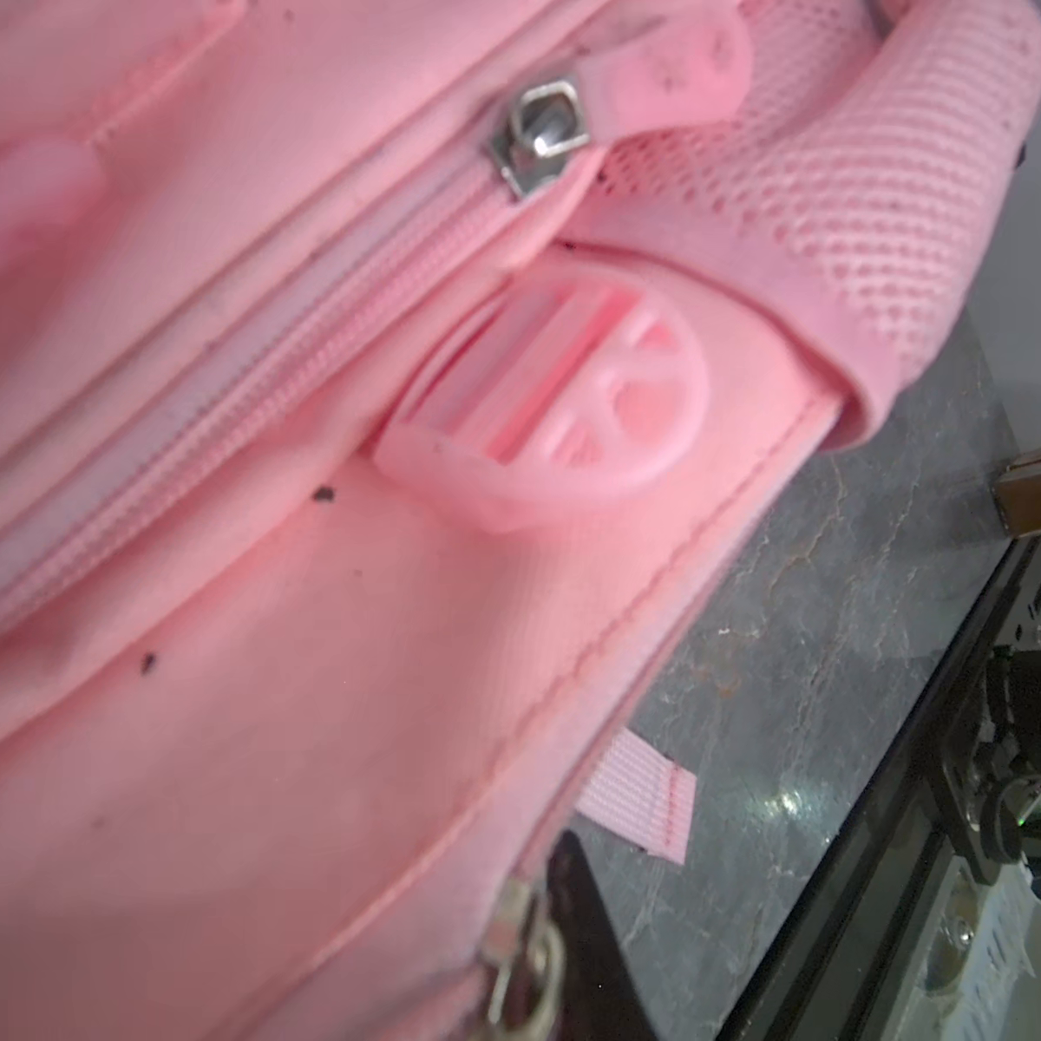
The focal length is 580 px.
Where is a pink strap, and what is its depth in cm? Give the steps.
Location: (636, 800)
Edges: (625, 838), (671, 761)
Size in the image = √((671 - 625)² + (838 - 761)²) = 90 px
Real size ≈ 2.7 cm
Depth = focal length × real size / size in the image = 580 × 2.7 / 90 = 17.4 cm
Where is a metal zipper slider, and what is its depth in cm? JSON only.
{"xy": [520, 948], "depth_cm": 6.9}
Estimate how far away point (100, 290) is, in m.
0.066
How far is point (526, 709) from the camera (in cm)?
7.1
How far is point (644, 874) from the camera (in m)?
0.174
